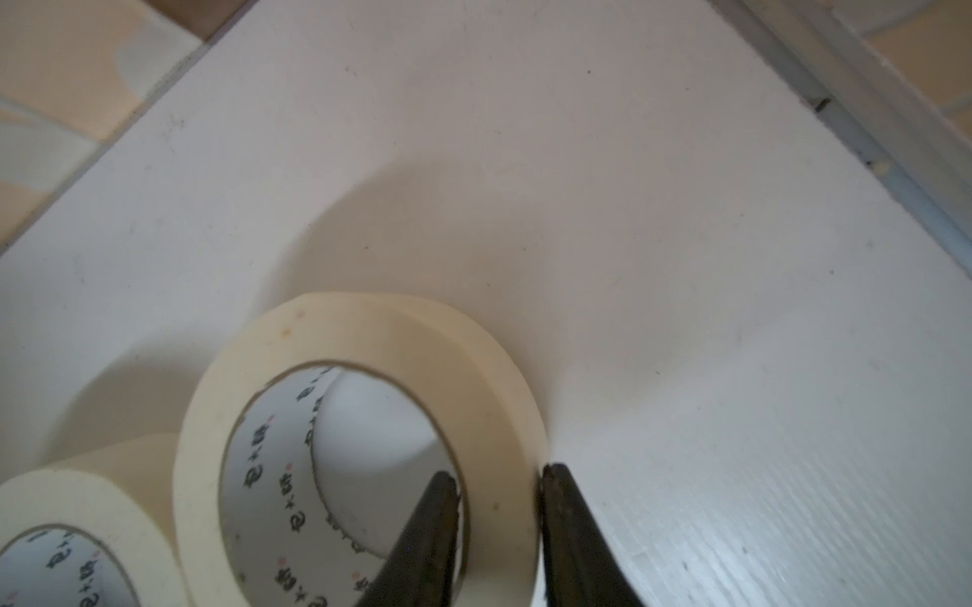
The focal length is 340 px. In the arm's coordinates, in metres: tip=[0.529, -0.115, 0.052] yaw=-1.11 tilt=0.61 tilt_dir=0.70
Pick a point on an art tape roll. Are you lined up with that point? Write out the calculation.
Art tape roll: pixel (268, 549)
Spot straight below the gripper: (491, 491)
Error right in the image ≈ -0.067 m
Error up in the image ≈ -0.018 m
Image right, in the arm's axes = (cos(yaw), sin(yaw)) = (cos(-1.11), sin(-1.11)) = (0.445, -0.896)
Image up, in the arm's axes = (-sin(yaw), cos(yaw)) = (0.896, 0.445)
Move = error right × image right + error up × image up = -0.067 × (0.445, -0.896) + (-0.018) × (0.896, 0.445) = (-0.046, 0.052) m
Target = tip + move = (0.529, -0.115) + (-0.046, 0.052) = (0.483, -0.063) m
Length of the move = √((-0.046)² + 0.052²) = 0.069 m
Lined up (within 0.02 m)? 0.069 ≥ 0.02, so no
